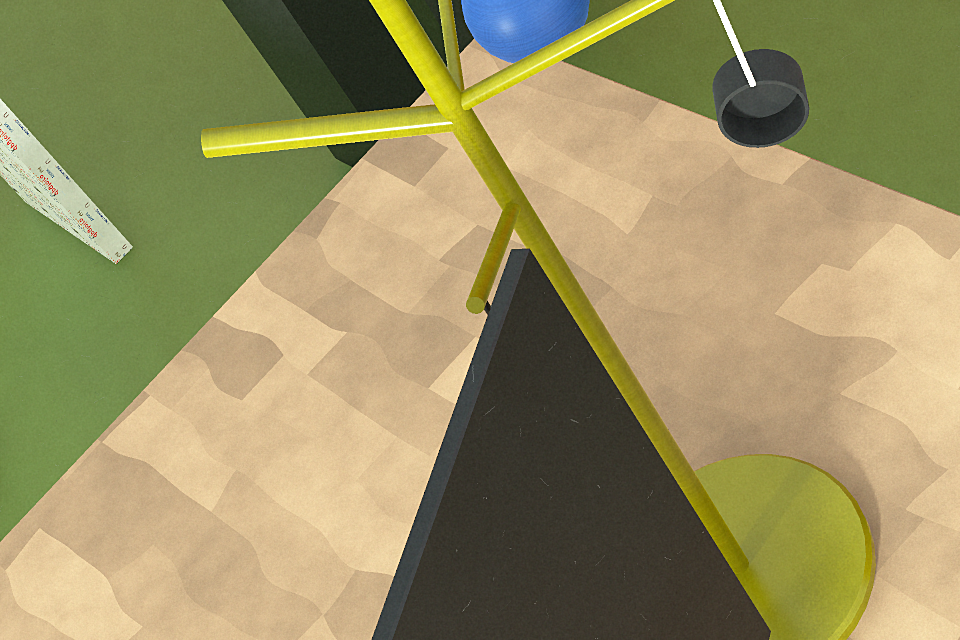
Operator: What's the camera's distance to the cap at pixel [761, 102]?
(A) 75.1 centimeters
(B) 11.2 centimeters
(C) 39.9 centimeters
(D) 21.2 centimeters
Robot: A
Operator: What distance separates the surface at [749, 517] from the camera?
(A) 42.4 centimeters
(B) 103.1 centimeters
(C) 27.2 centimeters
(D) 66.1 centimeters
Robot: B
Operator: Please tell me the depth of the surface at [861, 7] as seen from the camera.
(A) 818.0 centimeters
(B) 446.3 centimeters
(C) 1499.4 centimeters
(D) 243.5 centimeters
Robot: D
